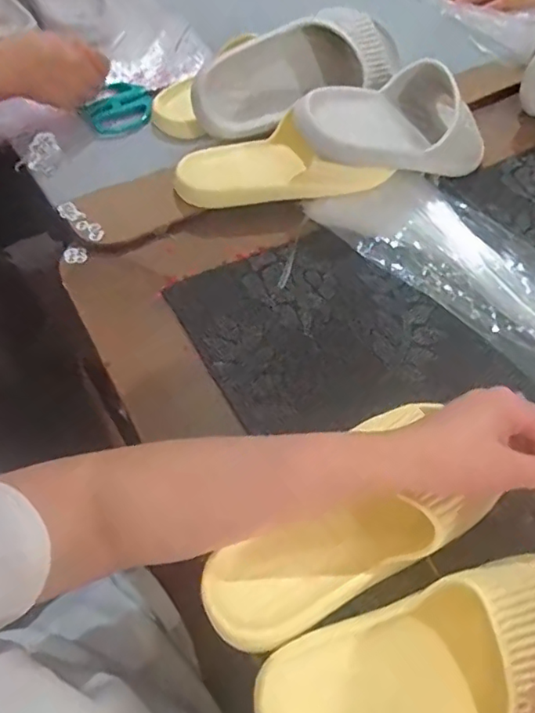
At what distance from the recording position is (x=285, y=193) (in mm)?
594

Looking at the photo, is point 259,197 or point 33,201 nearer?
point 259,197

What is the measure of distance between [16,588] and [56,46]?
1.657ft

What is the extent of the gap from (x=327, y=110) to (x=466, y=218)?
192mm

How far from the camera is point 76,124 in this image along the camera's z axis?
0.644 m

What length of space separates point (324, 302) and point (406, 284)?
3.32 inches

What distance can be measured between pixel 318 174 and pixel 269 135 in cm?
8.9

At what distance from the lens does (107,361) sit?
50.5 cm

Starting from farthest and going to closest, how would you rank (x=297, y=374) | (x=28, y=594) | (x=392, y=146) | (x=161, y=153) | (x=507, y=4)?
(x=507, y=4), (x=161, y=153), (x=392, y=146), (x=297, y=374), (x=28, y=594)

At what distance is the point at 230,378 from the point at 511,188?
0.410 m

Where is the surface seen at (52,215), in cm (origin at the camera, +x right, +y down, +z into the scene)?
(-35.6, -23.4, 93.8)

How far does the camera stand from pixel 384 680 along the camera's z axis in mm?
371

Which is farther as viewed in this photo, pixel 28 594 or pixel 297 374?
pixel 297 374

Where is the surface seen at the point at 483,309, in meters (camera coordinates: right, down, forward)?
(0.202, -0.044, 0.548)

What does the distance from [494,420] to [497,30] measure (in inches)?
26.24

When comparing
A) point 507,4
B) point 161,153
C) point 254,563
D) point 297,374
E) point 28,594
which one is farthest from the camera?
point 507,4

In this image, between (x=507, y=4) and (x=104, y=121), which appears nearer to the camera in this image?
(x=104, y=121)

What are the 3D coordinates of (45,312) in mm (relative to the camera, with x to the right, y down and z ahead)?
(-505, -101, 1293)

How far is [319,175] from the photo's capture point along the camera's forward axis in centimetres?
58.2

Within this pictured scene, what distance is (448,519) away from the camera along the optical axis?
388mm

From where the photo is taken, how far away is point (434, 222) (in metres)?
0.587

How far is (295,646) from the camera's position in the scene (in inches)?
14.99

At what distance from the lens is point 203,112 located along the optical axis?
1.987ft
